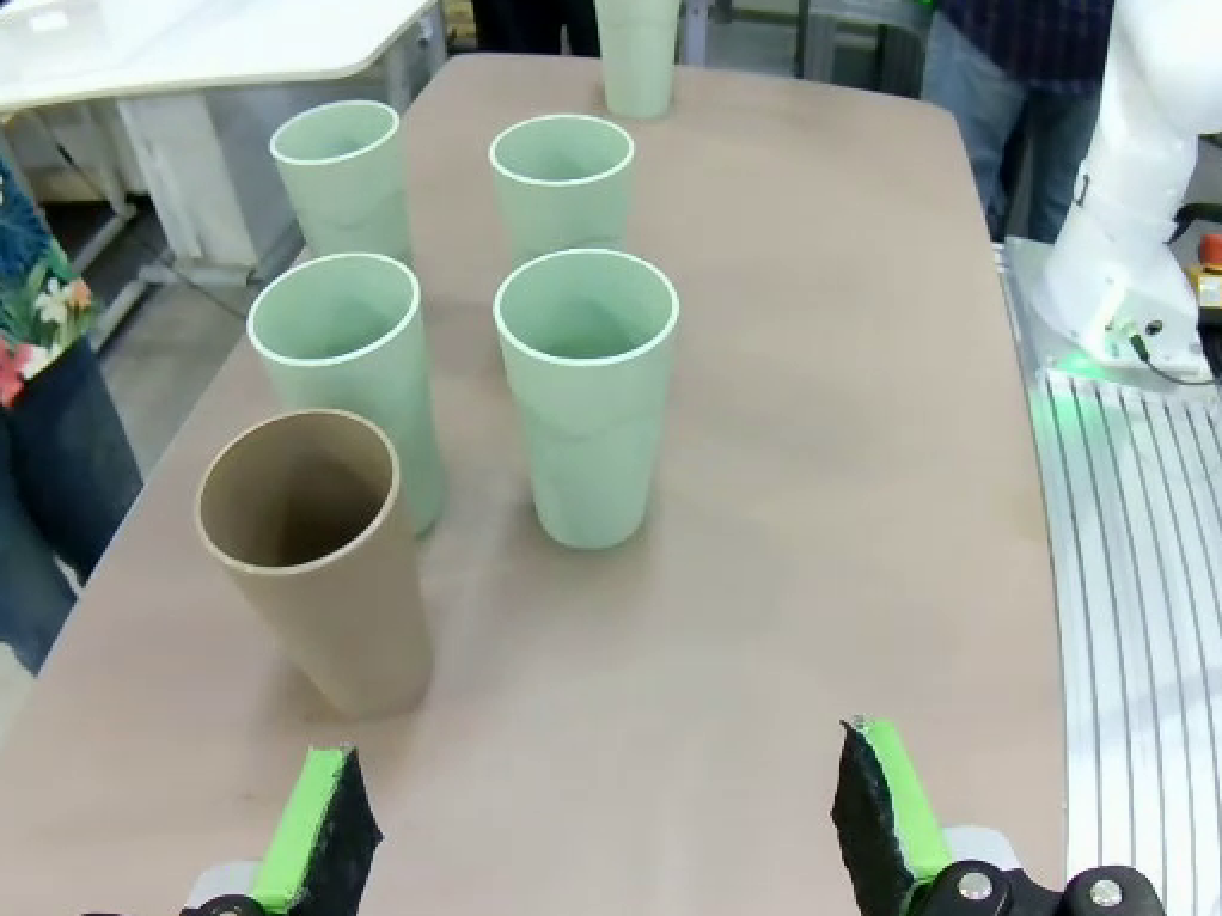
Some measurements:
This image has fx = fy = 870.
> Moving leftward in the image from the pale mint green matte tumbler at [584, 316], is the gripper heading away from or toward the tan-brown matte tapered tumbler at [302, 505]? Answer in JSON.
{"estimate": "toward"}
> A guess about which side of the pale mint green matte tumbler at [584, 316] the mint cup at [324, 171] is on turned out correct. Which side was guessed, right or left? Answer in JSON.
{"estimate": "left"}
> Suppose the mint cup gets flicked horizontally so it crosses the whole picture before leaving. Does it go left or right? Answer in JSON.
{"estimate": "right"}
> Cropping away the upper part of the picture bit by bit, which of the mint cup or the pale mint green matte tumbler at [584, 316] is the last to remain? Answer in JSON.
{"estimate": "the pale mint green matte tumbler"}
